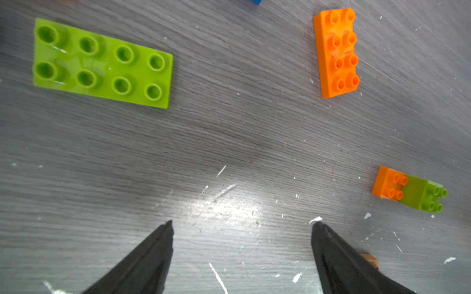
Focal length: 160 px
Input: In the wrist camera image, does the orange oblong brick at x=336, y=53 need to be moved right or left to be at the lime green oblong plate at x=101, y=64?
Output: left
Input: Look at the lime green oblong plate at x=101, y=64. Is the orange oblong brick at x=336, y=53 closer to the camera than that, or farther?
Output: farther
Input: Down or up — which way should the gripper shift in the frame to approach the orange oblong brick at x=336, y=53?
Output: up
